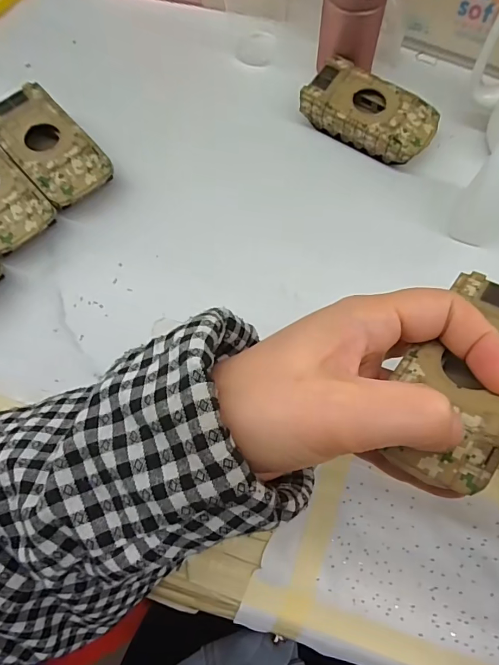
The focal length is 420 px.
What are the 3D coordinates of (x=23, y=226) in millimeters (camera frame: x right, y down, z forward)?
(-146, -65, 298)

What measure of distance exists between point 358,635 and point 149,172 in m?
0.333

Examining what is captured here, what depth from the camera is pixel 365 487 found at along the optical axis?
0.777 ft

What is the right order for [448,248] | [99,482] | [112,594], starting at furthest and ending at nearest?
[448,248]
[112,594]
[99,482]

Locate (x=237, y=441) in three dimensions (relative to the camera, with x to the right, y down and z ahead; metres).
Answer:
(-0.004, 0.037, 0.133)

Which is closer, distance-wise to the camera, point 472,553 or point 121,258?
point 472,553

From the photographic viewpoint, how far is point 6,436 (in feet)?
0.574

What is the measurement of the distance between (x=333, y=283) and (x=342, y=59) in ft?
0.552

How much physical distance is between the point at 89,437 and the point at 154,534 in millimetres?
39

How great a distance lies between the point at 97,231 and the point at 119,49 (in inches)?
6.81

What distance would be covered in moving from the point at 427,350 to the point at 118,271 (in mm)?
217

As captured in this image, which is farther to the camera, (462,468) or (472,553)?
(472,553)

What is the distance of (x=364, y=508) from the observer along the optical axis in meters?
0.232

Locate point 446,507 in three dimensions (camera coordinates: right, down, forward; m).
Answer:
(0.119, 0.106, 0.230)

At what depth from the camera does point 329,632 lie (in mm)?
207

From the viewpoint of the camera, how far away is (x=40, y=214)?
11.85 inches

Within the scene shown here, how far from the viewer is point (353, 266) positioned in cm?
31.5

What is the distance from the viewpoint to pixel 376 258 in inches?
12.42

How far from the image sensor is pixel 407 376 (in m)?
0.165

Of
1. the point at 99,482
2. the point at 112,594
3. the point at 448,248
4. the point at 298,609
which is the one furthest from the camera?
the point at 448,248

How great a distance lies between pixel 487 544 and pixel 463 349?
143mm

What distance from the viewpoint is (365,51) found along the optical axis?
34.8 centimetres
